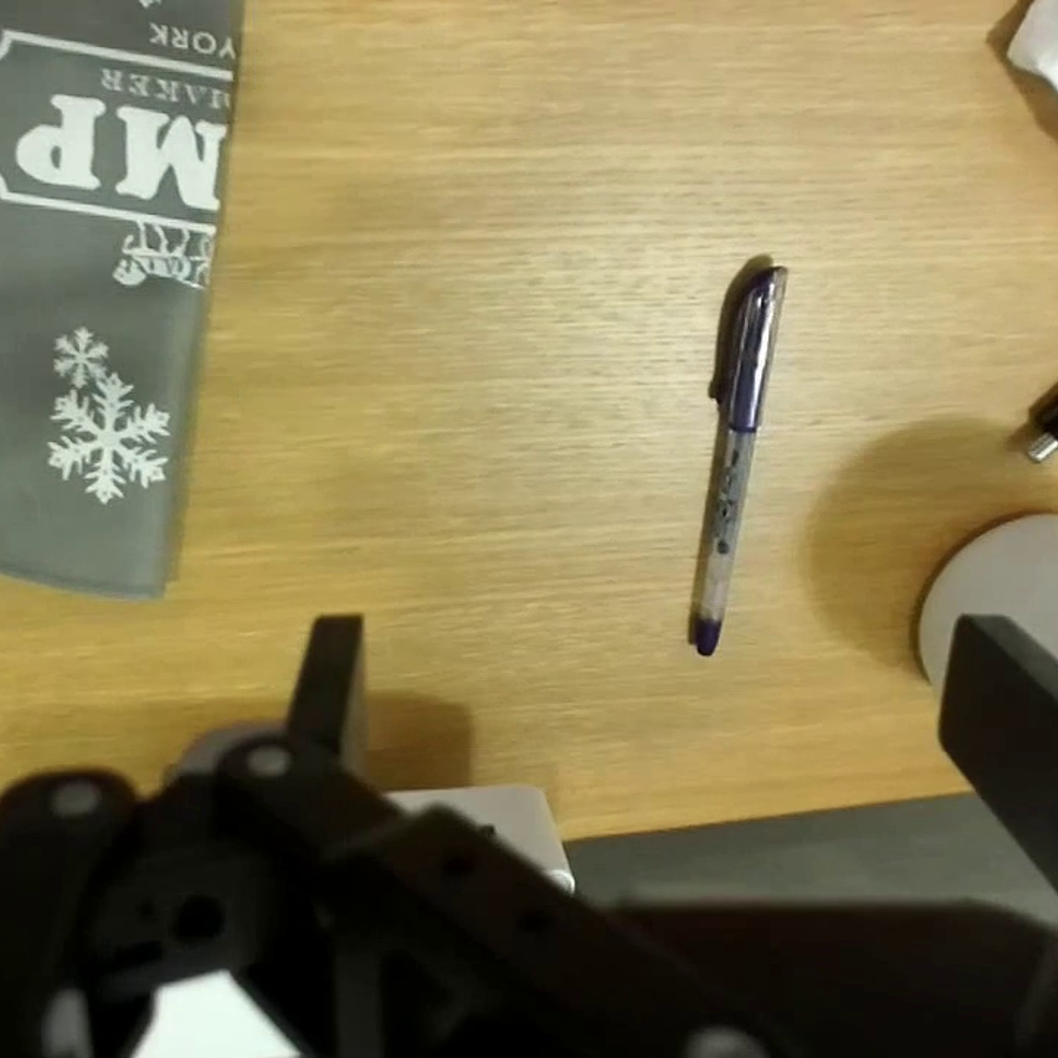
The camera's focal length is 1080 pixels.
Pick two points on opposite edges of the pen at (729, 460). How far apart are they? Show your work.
Physical size ~ 13.8 cm
Endpoints: (696, 645), (765, 269)
Size in pixels = sqrt((765 - 696)**2 + (645 - 269)**2) = 382 px
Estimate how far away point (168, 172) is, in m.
0.30
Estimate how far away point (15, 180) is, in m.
0.30
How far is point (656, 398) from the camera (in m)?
0.36
